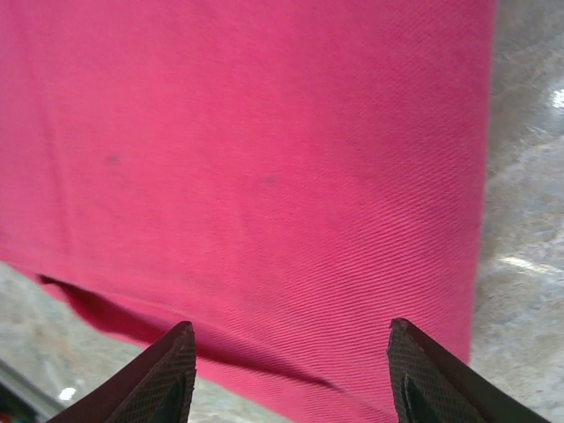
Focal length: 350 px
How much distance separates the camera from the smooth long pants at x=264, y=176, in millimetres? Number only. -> 170
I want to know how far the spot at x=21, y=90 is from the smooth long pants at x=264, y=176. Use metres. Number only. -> 0.194
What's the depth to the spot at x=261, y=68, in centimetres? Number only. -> 15.7
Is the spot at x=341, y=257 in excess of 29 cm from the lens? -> No
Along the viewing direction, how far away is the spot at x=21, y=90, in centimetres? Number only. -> 23.5
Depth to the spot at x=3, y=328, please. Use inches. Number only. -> 15.8
